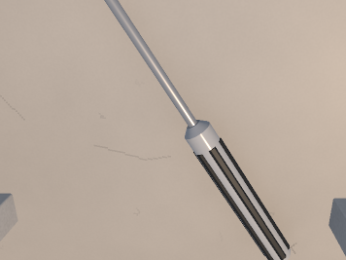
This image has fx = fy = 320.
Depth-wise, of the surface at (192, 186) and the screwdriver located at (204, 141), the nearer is the screwdriver located at (204, 141).
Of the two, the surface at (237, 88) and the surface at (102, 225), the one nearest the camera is the surface at (237, 88).
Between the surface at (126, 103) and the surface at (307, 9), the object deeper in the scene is the surface at (126, 103).
